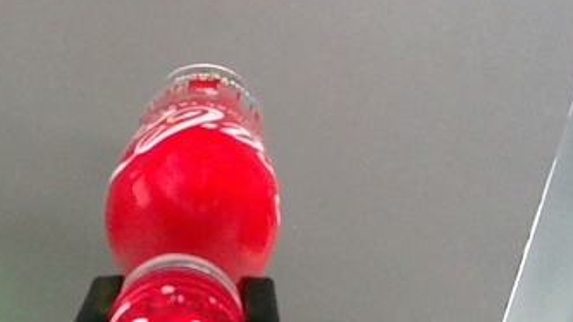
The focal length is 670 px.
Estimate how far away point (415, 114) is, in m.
0.672
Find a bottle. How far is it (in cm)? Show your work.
Location: (191, 207)
Opposite edges: (112, 249), (268, 251)
Size in the image = √((268 - 112)² + (251 - 249)²) = 156 px
Actual size ≈ 4.0 cm
Distance from the camera = focal length · actual size / size in the image = 670 · 4.0 / 156 = 17.2 cm
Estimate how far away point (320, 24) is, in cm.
66.1
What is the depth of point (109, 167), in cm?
68.9
